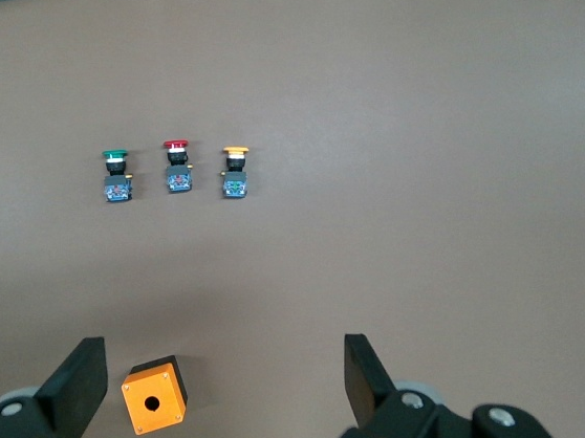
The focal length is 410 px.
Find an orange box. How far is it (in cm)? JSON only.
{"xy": [155, 393], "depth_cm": 58.9}
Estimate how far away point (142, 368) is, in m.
0.641
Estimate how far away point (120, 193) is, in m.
0.614
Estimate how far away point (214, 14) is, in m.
0.641
